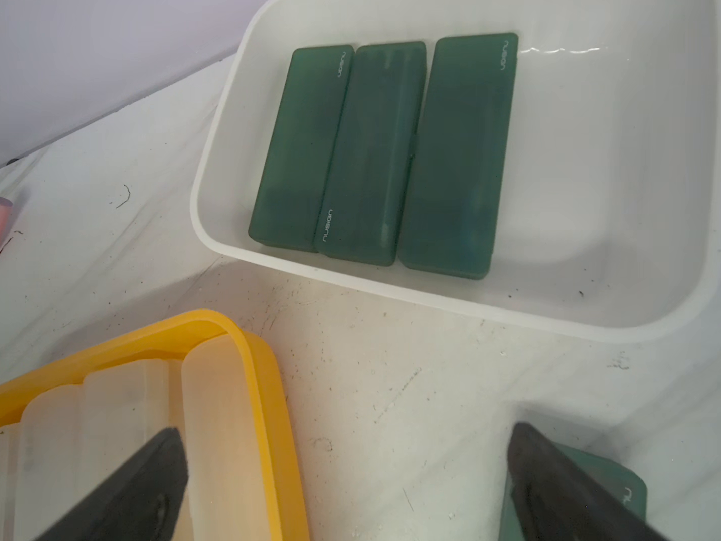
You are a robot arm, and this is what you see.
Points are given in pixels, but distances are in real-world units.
**how far apart point (439, 105) and point (714, 434)
Tell me briefly.**
Somewhere around 276 mm.

**Compute the norm of the vector from point (569, 500) to point (89, 281). Tell me briefly.**
Around 491 mm.

**Straight-line distance, point (194, 328) to point (357, 141)? Tell me briefly.**
That's roughly 203 mm.

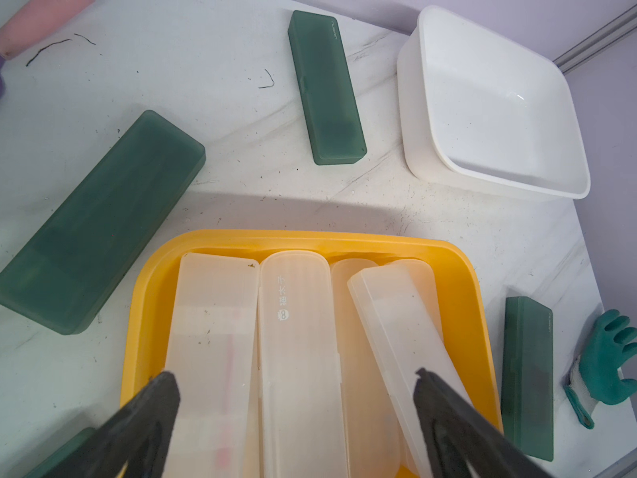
**how far apart point (103, 420) and point (606, 462)
Tell me briefly.**
Somewhere around 726 mm.

**Compute the norm of the vector from point (477, 257) to point (53, 350). Tell me briefly.**
Around 530 mm.

**Straight-line distance, point (380, 389) to point (377, 220)? Tell me briefly.**
That's roughly 195 mm.

